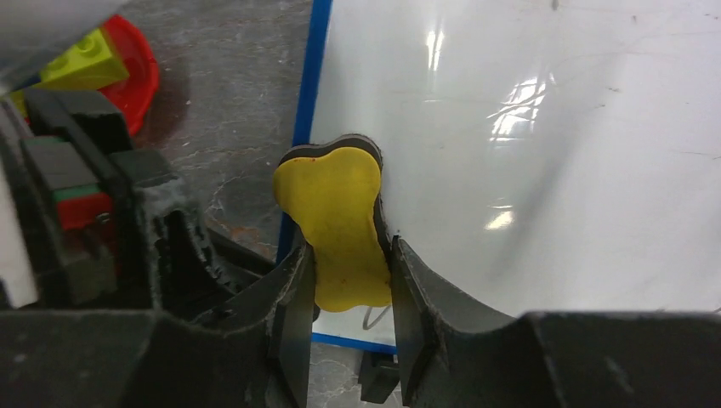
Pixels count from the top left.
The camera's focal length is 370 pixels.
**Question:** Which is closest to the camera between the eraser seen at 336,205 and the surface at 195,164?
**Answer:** eraser seen at 336,205

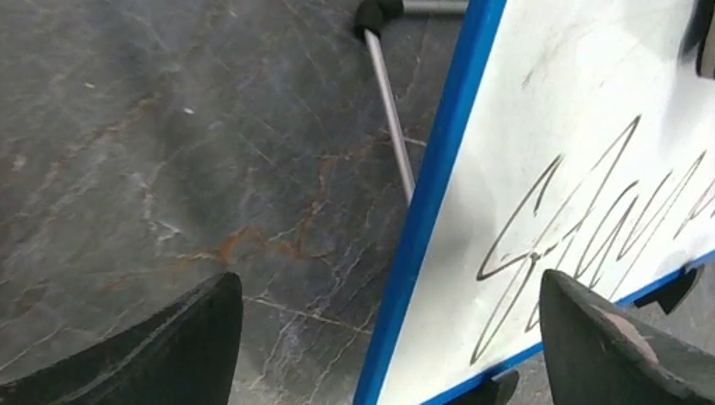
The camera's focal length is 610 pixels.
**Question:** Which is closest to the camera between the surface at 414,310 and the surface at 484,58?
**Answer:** surface at 484,58

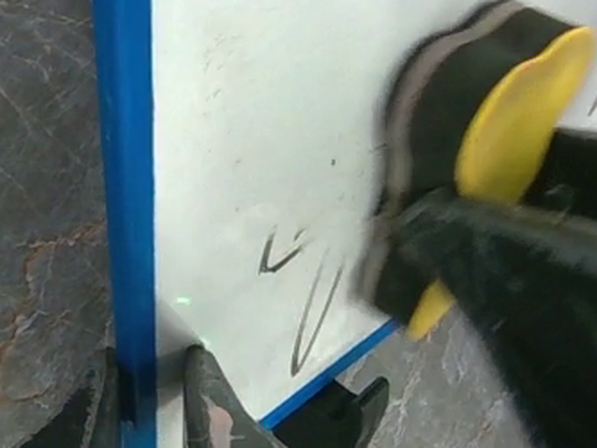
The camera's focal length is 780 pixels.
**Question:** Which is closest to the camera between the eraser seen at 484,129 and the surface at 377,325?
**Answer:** eraser seen at 484,129

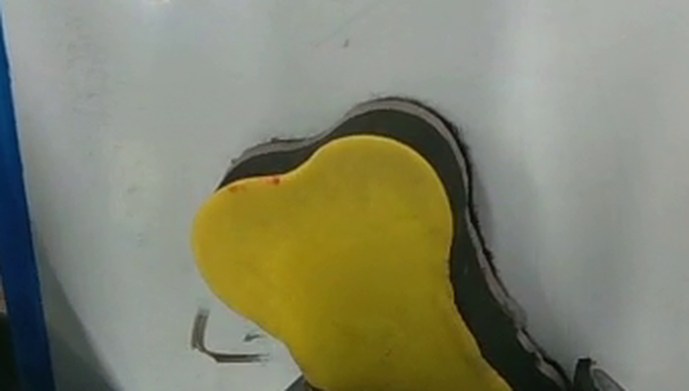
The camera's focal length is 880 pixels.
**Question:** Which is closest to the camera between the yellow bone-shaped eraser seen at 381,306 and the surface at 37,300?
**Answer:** yellow bone-shaped eraser seen at 381,306

